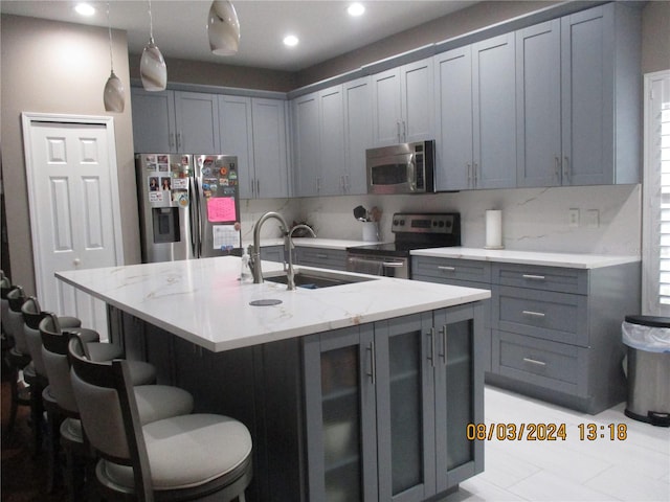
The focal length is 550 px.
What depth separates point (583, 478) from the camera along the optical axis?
2529 mm

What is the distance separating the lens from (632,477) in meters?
2.52

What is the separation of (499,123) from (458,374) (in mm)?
2104

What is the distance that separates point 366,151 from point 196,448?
11.8ft

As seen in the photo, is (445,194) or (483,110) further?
(445,194)

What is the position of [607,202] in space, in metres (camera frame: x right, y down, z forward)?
(1.74, -0.31, 3.51)

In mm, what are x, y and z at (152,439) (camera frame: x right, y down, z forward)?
(-560, 580, 1693)

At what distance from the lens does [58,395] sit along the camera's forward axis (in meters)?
1.83

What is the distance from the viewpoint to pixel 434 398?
220 cm

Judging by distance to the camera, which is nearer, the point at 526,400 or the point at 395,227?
the point at 526,400

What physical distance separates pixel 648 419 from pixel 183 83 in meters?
4.77

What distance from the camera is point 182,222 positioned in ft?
15.9

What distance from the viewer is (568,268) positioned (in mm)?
3182

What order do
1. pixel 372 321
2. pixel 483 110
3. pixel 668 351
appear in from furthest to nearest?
pixel 483 110, pixel 668 351, pixel 372 321

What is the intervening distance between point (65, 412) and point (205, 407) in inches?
29.5

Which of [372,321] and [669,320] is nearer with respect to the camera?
[372,321]

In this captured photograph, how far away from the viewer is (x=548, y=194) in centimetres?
385

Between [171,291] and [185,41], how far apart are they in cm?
315

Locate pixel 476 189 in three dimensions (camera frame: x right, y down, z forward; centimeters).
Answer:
(105, -45, 409)

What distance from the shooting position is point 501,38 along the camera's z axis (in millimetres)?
3723

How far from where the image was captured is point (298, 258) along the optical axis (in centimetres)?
558

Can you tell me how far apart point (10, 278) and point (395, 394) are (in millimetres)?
3472

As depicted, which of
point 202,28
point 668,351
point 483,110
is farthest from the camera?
point 202,28
